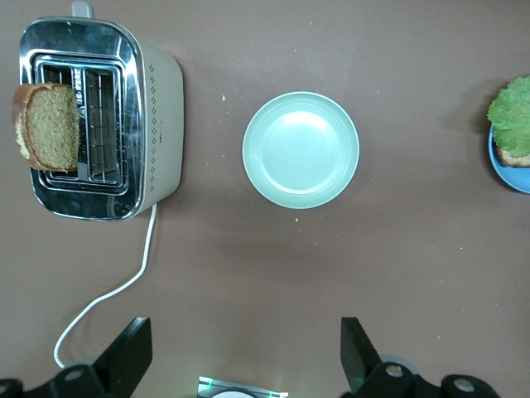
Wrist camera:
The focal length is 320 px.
Q1. If the plate seen at (301, 141) stays put, which way does the lettuce go to reach it, right or left?
A1. left

Q2. The plate seen at (301, 141) doesn't move, so does the toaster have to travel farther from the camera or closer to the camera to get to it?
A2. farther

Q3. The toaster stays put; if you carried the plate seen at (301, 141) there, would you move it right or left across the image?
A3. left

Q4. I'm curious, is the plate seen at (301, 141) narrower than 0.1m? Reply YES or NO.
A4. NO

